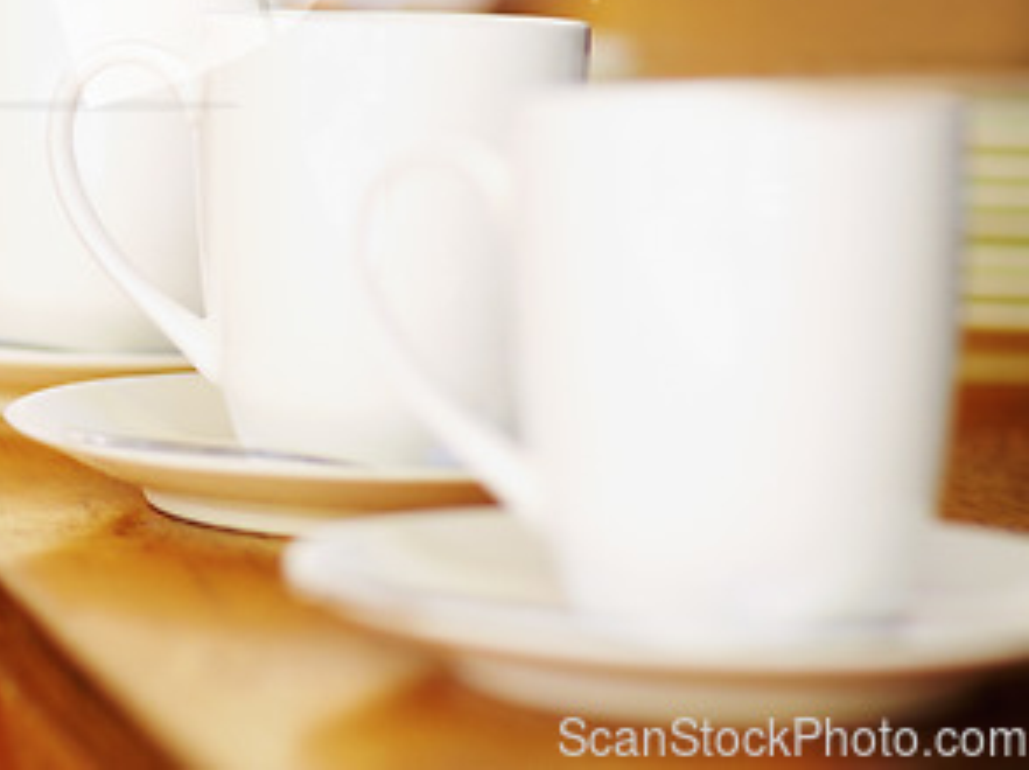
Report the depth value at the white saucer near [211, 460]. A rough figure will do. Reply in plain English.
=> 89 centimeters from the camera.
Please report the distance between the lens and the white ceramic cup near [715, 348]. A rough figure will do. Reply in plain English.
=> Maybe 78 centimeters.
